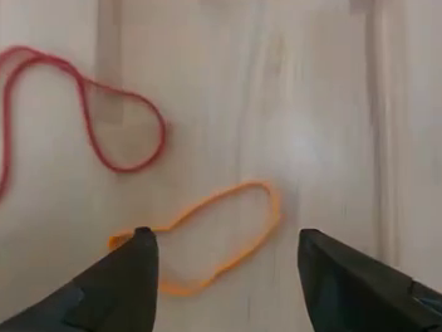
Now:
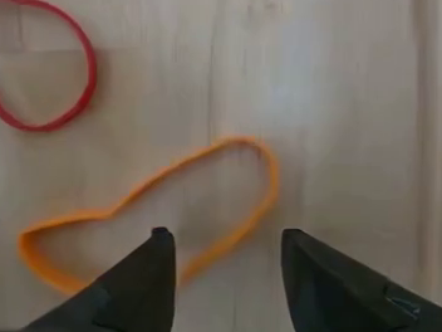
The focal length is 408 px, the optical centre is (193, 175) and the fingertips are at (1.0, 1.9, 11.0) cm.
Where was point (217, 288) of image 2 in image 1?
[235, 287]
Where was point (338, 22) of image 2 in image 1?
[320, 111]
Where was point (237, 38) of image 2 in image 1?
[255, 119]
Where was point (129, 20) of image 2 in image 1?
[188, 106]
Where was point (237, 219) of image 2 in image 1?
[251, 237]
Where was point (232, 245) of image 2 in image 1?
[247, 255]
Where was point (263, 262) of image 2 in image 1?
[269, 271]
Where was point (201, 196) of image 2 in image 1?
[227, 220]
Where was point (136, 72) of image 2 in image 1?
[190, 138]
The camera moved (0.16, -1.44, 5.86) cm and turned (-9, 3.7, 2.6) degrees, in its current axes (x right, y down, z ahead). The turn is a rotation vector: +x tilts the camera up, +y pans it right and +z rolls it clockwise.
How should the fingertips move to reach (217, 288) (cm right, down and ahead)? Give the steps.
Same point in image 1: (235, 287)
Lens distortion: small
Without the rotation = (235, 287) rotated by (9, -3.7, -2.6) degrees = (211, 219)
Shift in y = 219 - 288 = -69 px
Pixels from centre = 219 - 175 = 44 px
Depth = (focal length * move down - pixels from centre * move ahead) / shift = (408 * (-1.44) - 44 * 5.86) / (-69) = (-587.52 - 257.84) / (-69) = -845.36 / (-69) = 12.3 cm
Right of the camera = (x - centre x) * depth / focal length = (217 - 193) * 12.3 / 408 = 0.7 cm
Down from the camera = (y - centre y) * depth / focal length = (288 - 175) * 12.3 / 408 = 3.4 cm
Offset = (right, down, depth) - fingertips = (0.7, 3.4, 12.3) - (1.0, 1.9, 11.0) = (-0.3, 1.5, 1.3) cm
Is that point where the fingertips would close? no
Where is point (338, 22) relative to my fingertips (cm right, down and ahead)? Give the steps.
Same point in image 1: (320, 111)
Lens distortion: small
Without the rotation = (320, 111) rotated by (9, -3.7, -2.6) degrees = (291, 40)
Shift in x = 291 - 338 = -47 px
Pixels from centre = 291 - 193 = 98 px
Depth = (focal length * move right - pixels from centre * move ahead) / shift = (408 * 0.16 - 98 * 5.86) / (-47) = (65.28 - 574.28) / (-47) = -509 / (-47) = 10.8 cm
Right of the camera = (x - centre x) * depth / focal length = (338 - 193) * 10.8 / 408 = 3.8 cm
Down from the camera = (y - centre y) * depth / focal length = (22 - 175) * 10.8 / 408 = -4.0 cm
Offset = (right, down, depth) - fingertips = (3.8, -4.0, 10.8) - (1.0, 1.9, 11.0) = (2.8, -5.9, -0.2) cm
Is that point where the fingertips would close? no
